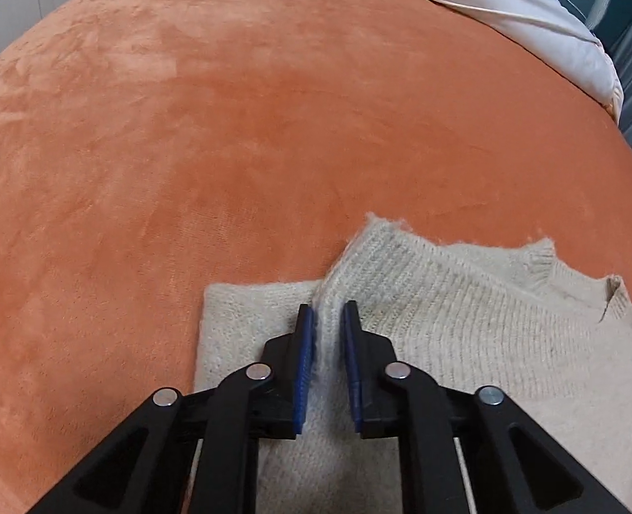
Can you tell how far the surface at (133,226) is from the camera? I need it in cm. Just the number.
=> 13.0
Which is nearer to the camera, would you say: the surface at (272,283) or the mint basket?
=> mint basket not found
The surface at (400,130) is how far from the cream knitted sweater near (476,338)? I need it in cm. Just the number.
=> 15.9
